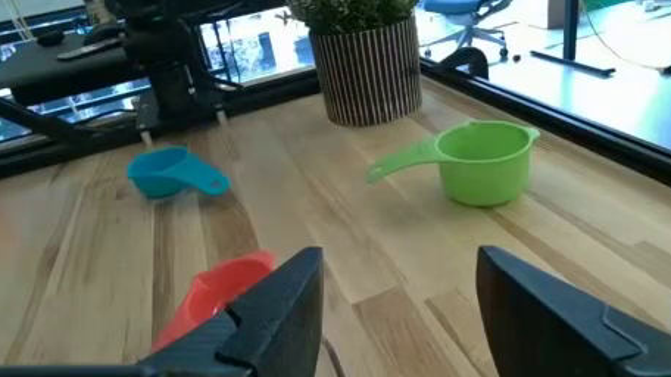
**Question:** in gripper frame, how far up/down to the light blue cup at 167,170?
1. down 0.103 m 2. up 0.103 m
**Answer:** 1. down 0.103 m

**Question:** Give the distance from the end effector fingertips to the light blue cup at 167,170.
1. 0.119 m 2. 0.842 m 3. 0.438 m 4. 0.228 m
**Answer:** 3. 0.438 m

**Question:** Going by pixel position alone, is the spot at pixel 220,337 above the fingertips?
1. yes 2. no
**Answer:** 2. no

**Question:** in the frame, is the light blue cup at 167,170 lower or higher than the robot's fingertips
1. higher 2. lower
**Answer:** 1. higher

